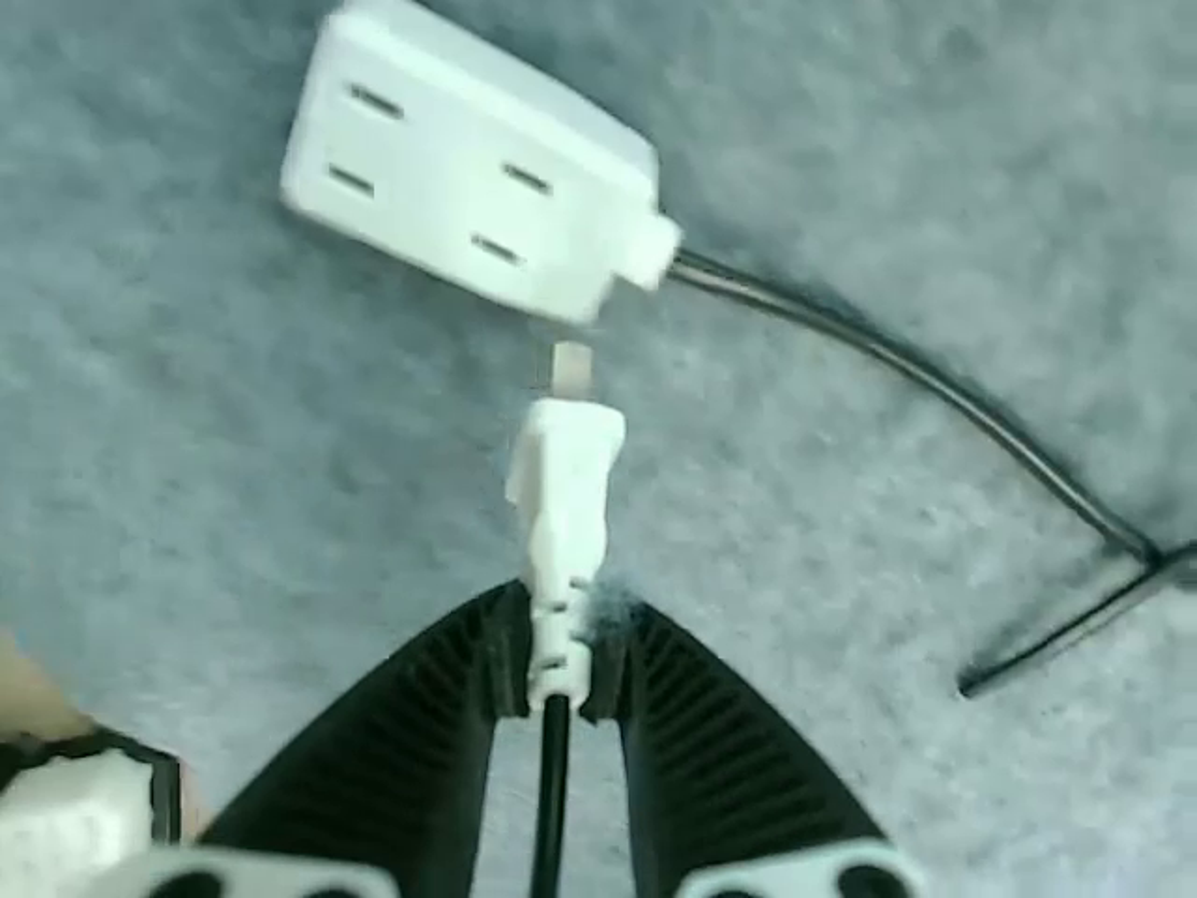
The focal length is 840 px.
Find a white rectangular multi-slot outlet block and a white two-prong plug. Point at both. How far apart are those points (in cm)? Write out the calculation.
White rectangular multi-slot outlet block: at (470, 178), depth: about 12.2 cm
White two-prong plug: at (560, 477), depth: about 12.6 cm
Difference in the image plane: about 4.5 cm
Depth difference = 12.6 - 12.2 = 0.4 cm
Distance = sqrt(difference in the image plane^2 + depth difference^2) = sqrt(4.5^2 + 0.4^2) = 4.5 cm
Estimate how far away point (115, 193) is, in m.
0.14
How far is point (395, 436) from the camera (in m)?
0.16
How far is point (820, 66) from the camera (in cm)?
13.1
